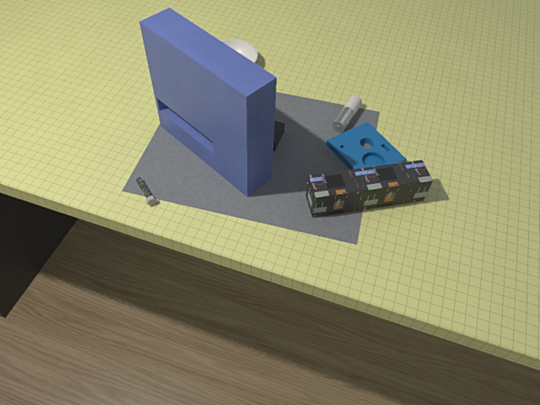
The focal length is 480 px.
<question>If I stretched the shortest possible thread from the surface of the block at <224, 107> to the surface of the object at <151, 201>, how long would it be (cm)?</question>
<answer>9</answer>
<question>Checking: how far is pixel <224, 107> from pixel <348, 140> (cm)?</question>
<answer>23</answer>
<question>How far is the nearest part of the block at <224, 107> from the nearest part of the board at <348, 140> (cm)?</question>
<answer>11</answer>
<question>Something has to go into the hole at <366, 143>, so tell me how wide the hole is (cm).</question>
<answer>2</answer>
